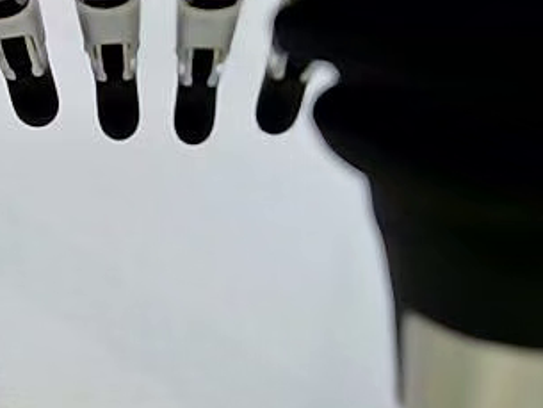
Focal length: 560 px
Tell me if the point at <412, 382> is nearer to the camera than 2 in. Answer yes or no.
no

Depth reading at the point at <442, 294>? No need to be exact.
3 in

How far is it from the point at <316, 56> over to the point at <412, 382>? No need to be exact.
2 in

